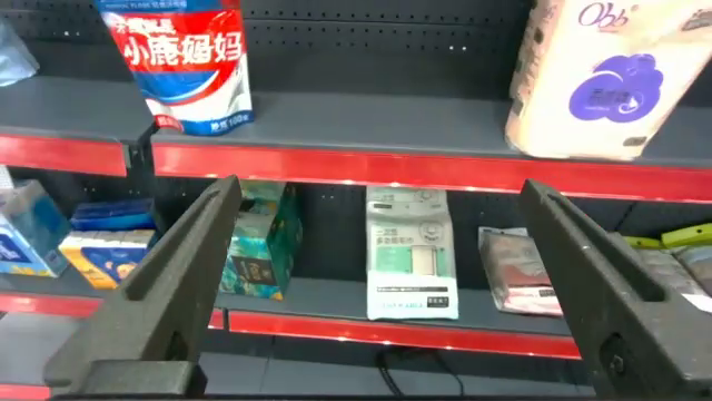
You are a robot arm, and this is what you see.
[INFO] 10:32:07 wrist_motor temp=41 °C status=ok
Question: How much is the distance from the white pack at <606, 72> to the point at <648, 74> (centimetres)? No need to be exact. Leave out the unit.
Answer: 4

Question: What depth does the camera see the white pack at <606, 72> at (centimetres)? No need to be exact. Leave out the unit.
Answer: 35

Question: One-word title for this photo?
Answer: Shelves

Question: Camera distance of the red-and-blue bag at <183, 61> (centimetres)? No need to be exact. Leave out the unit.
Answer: 40

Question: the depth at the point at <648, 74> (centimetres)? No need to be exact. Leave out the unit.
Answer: 34

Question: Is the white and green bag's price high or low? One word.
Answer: Unknown

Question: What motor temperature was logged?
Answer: 41 °C

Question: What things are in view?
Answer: Dark shelves with red edges, several bags, boxes and packs, a black cable, and two dark gripper fingers.

